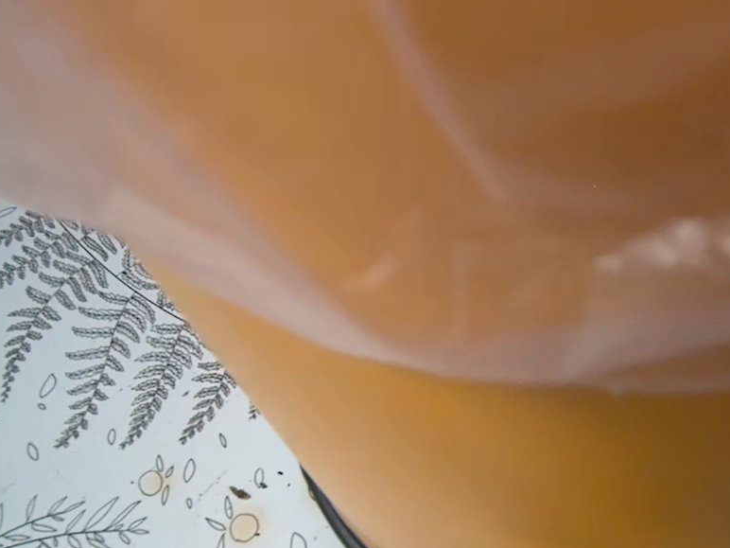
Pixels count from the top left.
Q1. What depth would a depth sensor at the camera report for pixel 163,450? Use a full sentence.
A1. The scene depth at pixel 163,450 is 22.6 cm.

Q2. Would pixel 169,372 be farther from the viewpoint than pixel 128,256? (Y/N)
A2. N

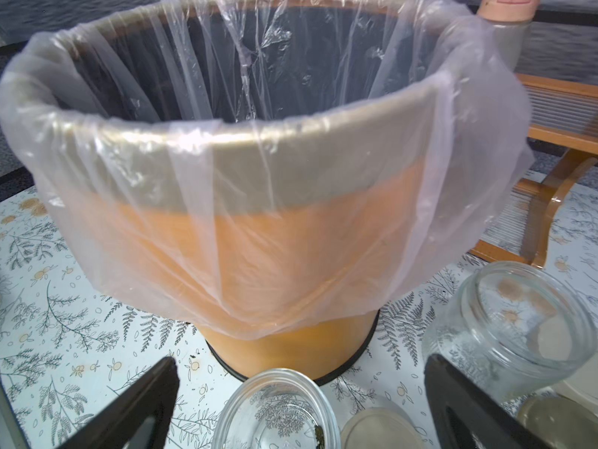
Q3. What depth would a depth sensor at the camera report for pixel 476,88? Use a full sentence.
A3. The scene depth at pixel 476,88 is 9.4 cm.

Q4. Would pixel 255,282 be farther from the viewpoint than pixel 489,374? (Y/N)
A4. N

